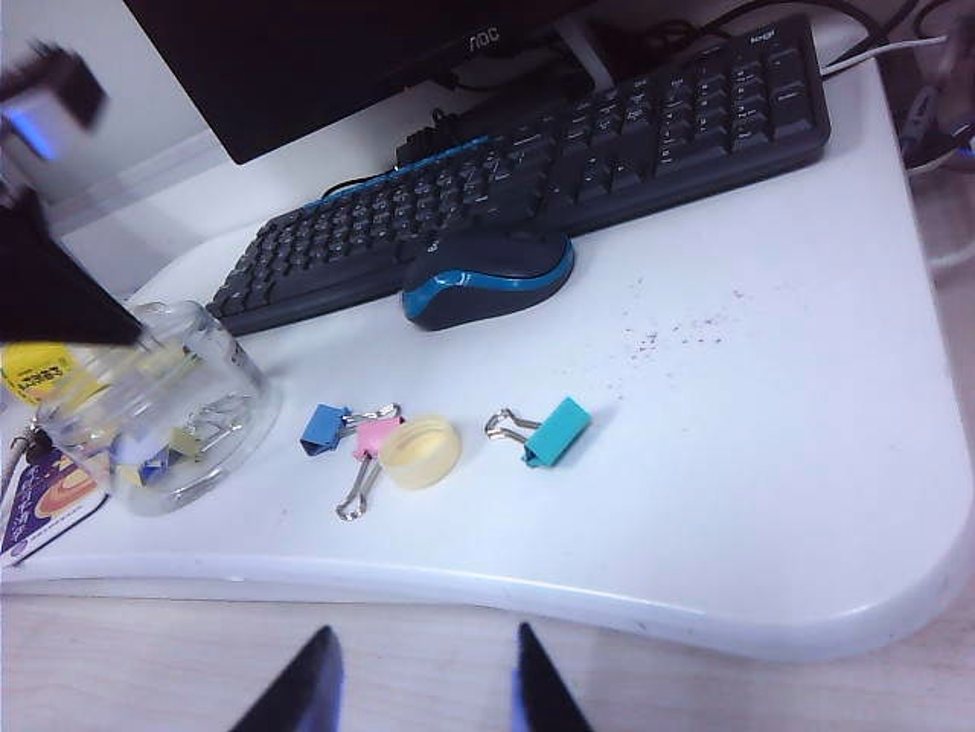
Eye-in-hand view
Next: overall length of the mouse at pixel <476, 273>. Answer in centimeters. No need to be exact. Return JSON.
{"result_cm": 9}
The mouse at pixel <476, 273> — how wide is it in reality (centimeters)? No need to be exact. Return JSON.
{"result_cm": 5}
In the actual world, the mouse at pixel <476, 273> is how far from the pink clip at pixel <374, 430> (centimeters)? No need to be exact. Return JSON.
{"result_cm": 9}
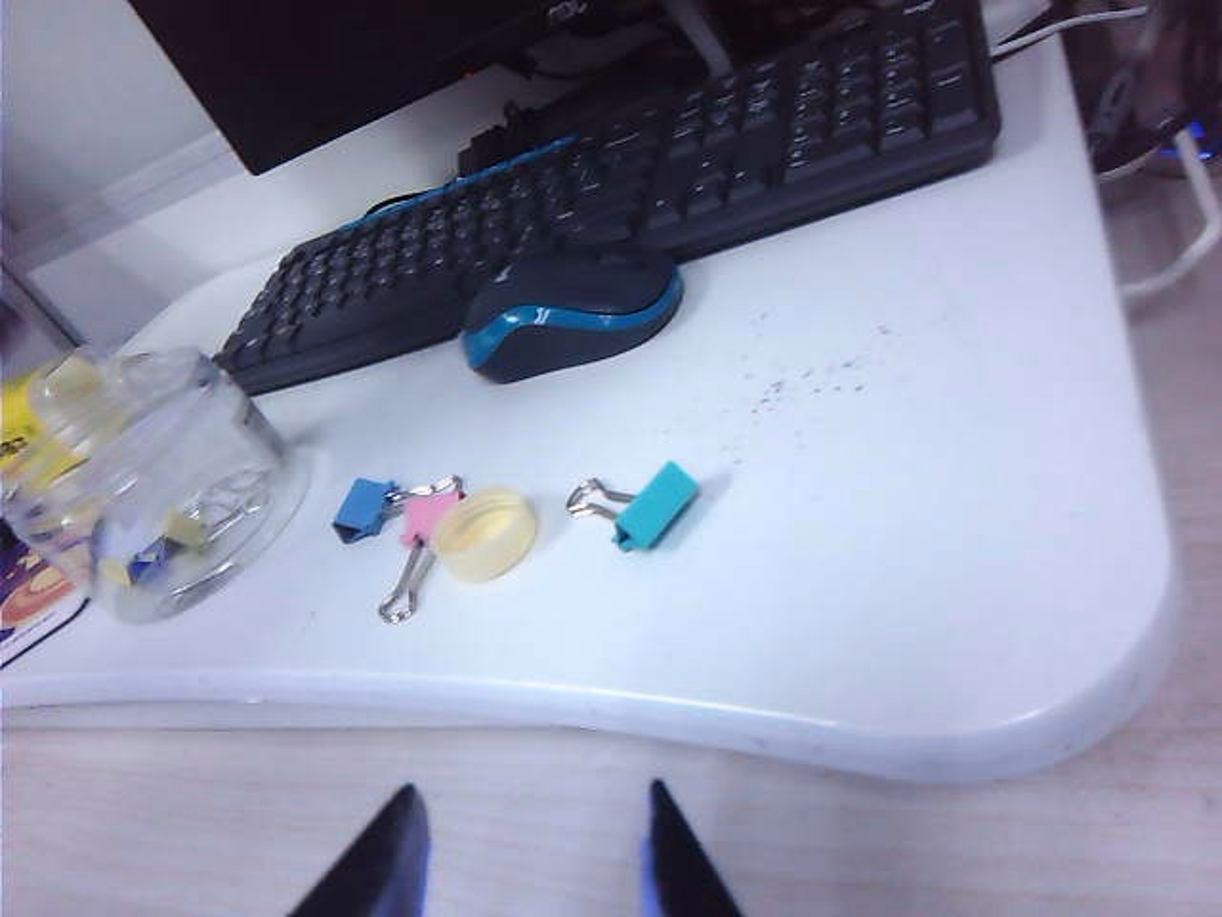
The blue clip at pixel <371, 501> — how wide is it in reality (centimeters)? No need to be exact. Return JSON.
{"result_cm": 2}
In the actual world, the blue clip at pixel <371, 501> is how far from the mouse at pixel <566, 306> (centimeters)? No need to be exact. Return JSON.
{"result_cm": 11}
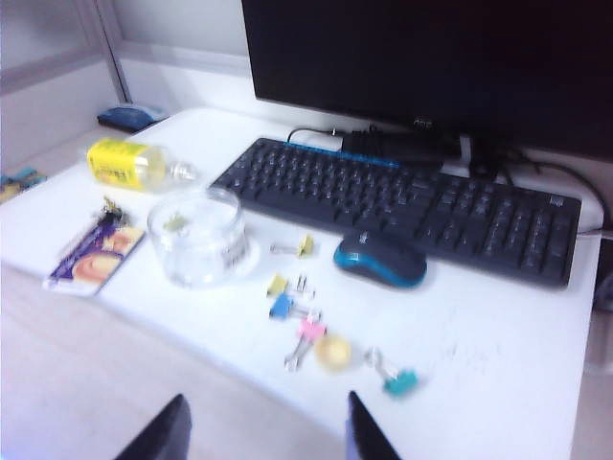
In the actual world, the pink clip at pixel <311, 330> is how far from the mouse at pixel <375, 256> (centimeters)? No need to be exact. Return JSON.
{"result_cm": 10}
